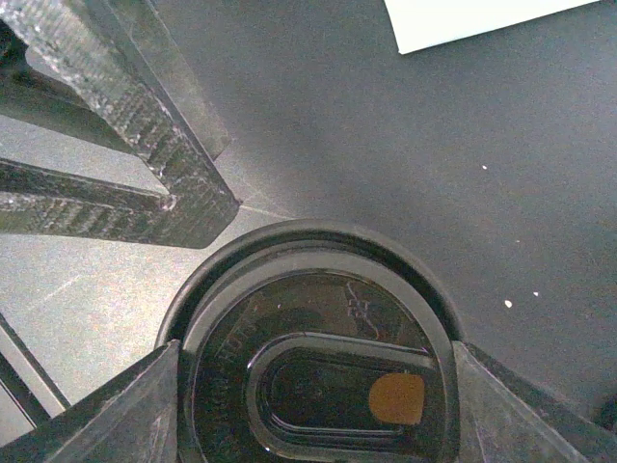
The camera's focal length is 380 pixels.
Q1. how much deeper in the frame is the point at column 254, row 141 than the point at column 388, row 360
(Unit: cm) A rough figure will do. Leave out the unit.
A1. 13

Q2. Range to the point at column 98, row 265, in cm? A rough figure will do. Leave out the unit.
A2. 21

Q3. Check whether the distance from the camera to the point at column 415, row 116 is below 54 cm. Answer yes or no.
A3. yes

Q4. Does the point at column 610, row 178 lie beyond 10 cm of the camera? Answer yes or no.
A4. yes

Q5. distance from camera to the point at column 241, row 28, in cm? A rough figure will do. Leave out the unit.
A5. 22

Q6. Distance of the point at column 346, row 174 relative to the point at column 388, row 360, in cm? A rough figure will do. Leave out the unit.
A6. 14

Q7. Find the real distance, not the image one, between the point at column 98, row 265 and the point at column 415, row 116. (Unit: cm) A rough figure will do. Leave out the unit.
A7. 20

